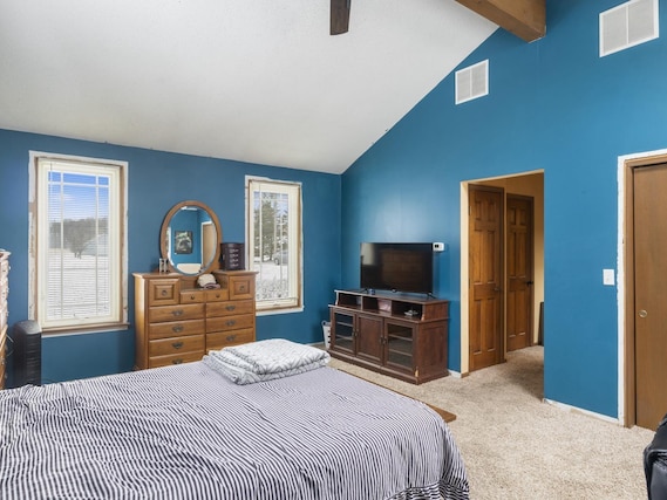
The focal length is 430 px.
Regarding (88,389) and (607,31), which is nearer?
(88,389)

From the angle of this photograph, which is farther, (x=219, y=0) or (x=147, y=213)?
(x=147, y=213)

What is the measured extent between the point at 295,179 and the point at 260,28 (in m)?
2.37

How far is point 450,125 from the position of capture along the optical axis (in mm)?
4509

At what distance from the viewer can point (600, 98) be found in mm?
3273

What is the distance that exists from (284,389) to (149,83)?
3026mm

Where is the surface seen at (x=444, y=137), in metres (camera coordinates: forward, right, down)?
(4.57, 1.19, -1.20)

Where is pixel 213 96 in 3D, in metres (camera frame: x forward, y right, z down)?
(4.11, -1.13, -1.45)

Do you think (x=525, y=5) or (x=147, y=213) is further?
(x=147, y=213)

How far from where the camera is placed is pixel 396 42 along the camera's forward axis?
3971 millimetres

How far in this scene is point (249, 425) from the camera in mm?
1669

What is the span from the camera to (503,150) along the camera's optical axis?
4021 mm

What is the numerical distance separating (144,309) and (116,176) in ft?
4.71

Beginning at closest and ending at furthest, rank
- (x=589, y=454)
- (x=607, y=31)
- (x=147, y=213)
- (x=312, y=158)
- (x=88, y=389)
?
1. (x=88, y=389)
2. (x=589, y=454)
3. (x=607, y=31)
4. (x=147, y=213)
5. (x=312, y=158)

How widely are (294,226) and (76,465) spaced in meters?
4.47

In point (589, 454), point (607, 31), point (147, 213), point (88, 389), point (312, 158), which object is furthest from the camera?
point (312, 158)

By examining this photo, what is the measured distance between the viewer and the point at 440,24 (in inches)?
153

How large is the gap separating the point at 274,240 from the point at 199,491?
174 inches

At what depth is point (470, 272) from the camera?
448 centimetres

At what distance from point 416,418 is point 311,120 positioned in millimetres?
3766

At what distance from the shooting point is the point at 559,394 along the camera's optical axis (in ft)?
11.6

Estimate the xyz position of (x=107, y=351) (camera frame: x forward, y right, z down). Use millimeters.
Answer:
(4447, -2291, 1034)

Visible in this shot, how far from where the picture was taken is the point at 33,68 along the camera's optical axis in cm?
340
